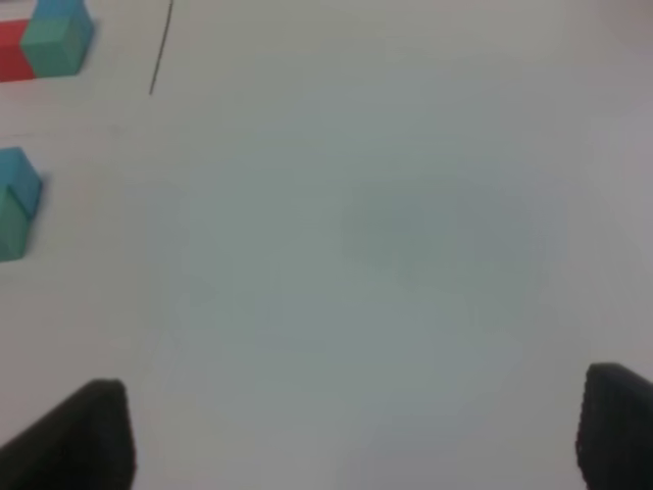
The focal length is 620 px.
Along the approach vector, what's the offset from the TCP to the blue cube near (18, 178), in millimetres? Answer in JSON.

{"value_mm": 353}

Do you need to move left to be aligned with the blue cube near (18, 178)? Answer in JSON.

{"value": true}

